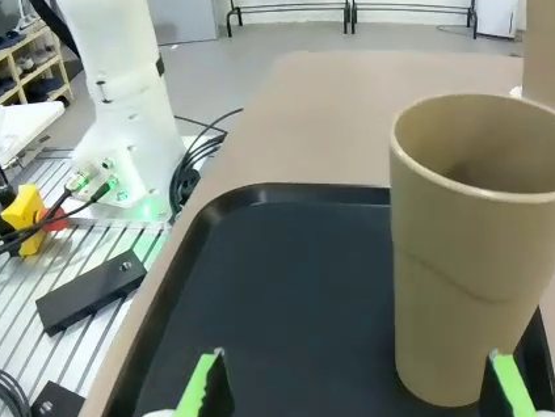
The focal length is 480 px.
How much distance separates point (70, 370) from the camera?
1.563ft

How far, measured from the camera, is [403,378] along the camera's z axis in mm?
253

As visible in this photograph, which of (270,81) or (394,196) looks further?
(270,81)

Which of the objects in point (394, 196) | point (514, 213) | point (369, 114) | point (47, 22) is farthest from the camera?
point (47, 22)

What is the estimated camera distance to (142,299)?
0.33 meters

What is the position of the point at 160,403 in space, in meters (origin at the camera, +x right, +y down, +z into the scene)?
(-0.075, 0.119, 0.269)

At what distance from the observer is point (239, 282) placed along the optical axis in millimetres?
347

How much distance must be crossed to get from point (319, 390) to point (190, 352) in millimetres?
90

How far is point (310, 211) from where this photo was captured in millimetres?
404

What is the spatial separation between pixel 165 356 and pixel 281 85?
0.44 m

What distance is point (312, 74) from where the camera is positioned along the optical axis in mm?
667

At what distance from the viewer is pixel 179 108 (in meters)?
2.80

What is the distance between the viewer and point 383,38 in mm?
3522

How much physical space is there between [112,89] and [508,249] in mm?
573

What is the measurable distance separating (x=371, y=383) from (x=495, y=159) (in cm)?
14.8

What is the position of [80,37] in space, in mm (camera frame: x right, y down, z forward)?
(-252, -216, 535)

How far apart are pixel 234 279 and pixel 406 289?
6.79 inches

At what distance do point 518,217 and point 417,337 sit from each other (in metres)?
0.10

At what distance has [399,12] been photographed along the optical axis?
12.197ft

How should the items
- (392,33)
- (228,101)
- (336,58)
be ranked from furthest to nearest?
(392,33) > (228,101) > (336,58)

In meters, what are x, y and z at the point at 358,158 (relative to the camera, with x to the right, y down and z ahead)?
(0.081, -0.051, 0.469)

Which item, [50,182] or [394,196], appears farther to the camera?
[50,182]

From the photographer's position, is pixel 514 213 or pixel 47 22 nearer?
pixel 514 213
